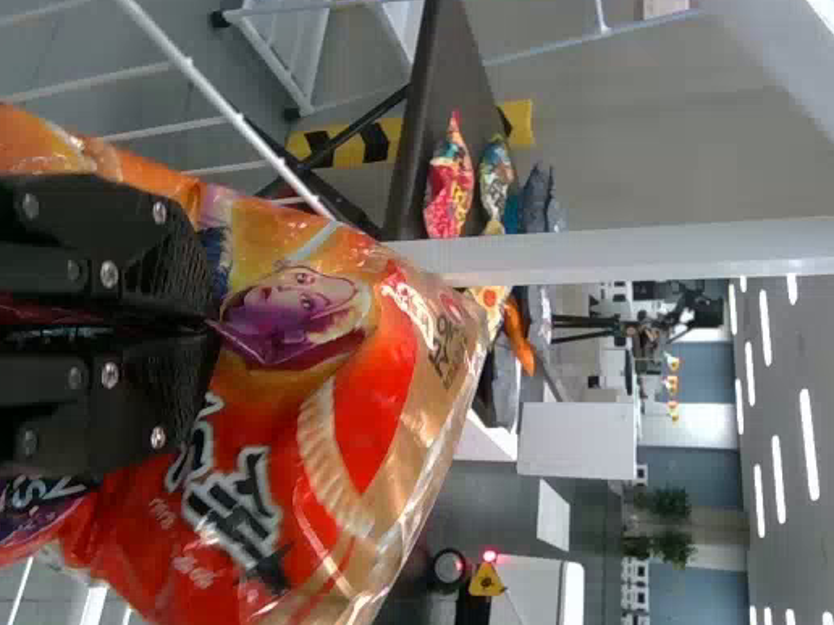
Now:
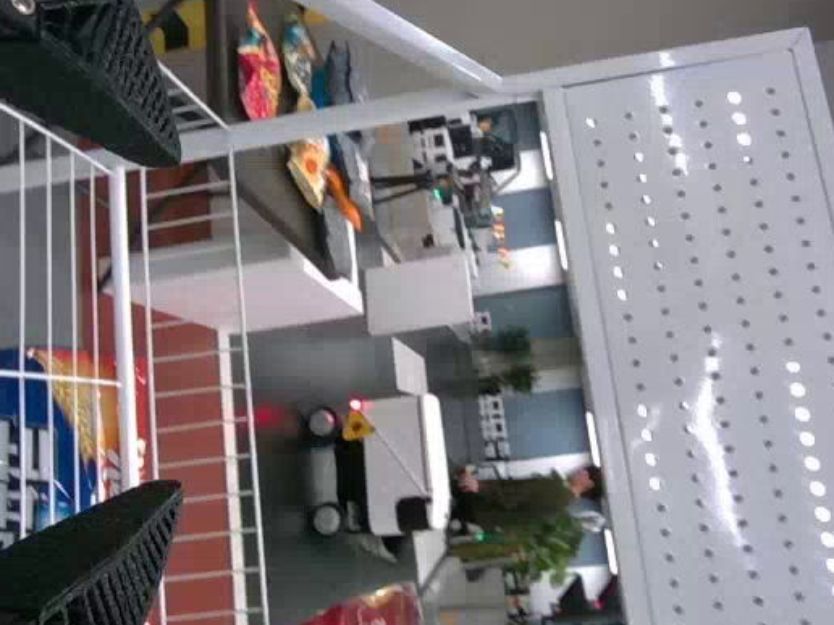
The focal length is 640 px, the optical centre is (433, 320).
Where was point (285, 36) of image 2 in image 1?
[485, 155]
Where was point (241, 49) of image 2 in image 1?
[434, 161]
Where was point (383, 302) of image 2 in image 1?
[538, 444]
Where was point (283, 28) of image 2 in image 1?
[484, 146]
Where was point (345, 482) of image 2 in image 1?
out of view
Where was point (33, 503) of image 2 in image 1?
out of view
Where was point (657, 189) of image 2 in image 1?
out of view
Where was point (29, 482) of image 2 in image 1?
out of view
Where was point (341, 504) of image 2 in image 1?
out of view
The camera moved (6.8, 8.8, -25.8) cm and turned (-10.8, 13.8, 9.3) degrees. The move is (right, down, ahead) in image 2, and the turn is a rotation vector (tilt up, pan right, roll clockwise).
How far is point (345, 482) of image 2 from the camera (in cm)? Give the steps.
Same point in image 1: out of view, so can't triangulate
Estimated depth ≈ 352.2 cm
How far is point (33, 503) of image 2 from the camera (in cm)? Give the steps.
Same point in image 1: out of view, so can't triangulate
Estimated depth ≈ 42.2 cm
